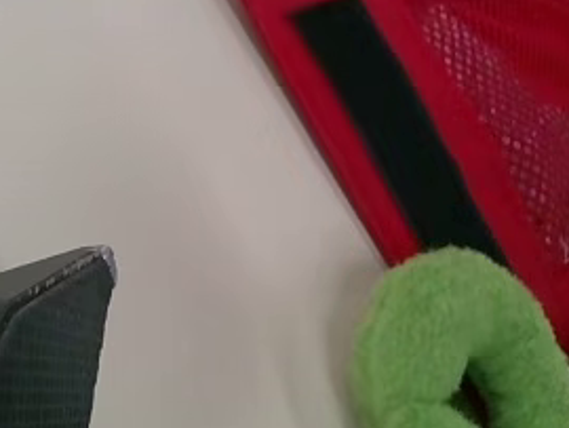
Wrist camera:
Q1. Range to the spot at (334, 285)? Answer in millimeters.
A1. 178

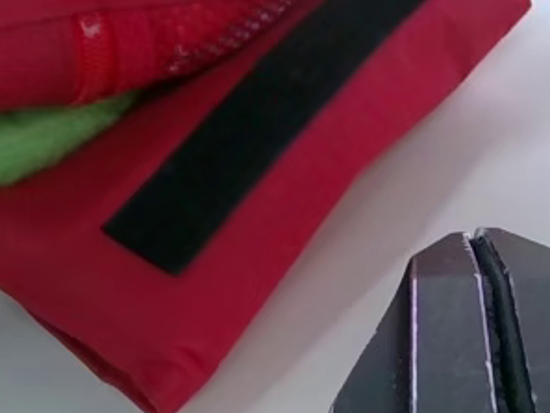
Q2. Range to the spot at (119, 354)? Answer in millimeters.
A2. 173

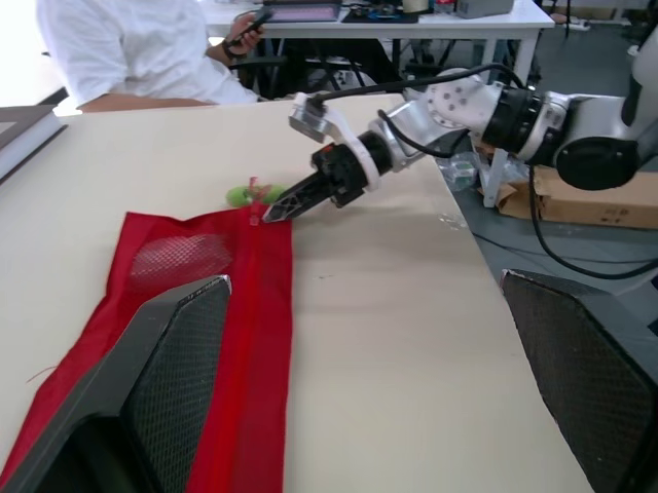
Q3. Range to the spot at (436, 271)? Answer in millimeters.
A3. 369

